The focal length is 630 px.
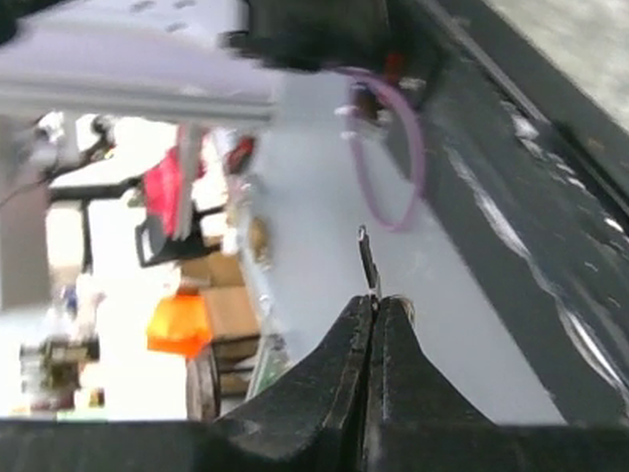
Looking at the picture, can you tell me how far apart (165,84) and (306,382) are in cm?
83.8

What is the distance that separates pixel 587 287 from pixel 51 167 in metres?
0.82

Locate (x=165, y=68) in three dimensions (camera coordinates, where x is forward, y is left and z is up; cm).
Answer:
(85.3, 19.4, 22.1)

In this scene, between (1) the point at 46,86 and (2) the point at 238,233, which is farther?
(2) the point at 238,233

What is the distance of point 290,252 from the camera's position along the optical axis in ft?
2.77

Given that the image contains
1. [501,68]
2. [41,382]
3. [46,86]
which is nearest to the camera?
[501,68]

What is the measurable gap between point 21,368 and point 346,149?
8.224 ft

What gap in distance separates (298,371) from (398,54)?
0.49 metres

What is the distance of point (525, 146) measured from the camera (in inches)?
15.67

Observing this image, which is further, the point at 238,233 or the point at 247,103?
the point at 238,233

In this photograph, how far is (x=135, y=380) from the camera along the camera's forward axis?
8.566 ft

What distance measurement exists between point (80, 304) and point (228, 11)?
269.3cm

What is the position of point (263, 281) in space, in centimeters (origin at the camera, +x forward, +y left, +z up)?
(96.1, 7.4, -6.8)

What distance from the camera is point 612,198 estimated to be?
1.099 ft

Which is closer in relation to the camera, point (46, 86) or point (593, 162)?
point (593, 162)

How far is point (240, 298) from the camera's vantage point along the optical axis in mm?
2566

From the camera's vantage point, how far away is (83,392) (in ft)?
8.53

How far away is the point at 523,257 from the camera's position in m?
0.40

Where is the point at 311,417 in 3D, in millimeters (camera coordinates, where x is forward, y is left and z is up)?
(79, 0, -23)

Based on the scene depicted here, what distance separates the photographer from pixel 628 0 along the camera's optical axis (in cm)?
31.6

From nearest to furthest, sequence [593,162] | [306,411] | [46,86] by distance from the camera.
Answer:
[306,411], [593,162], [46,86]

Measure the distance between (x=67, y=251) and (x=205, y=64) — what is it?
8.250 ft

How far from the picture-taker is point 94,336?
2830 millimetres
